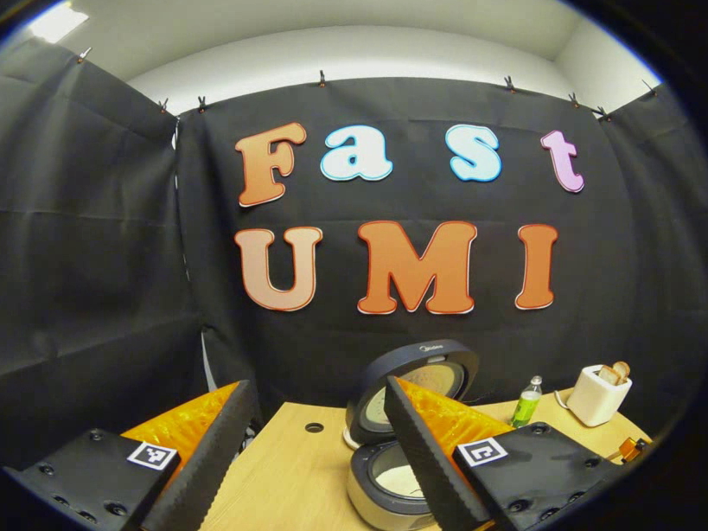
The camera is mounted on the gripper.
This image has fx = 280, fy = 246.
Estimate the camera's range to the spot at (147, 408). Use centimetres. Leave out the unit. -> 58.8
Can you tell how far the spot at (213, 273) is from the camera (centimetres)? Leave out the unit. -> 99.8
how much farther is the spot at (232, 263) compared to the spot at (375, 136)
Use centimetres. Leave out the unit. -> 14.3
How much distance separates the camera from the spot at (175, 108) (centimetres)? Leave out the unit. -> 91.6
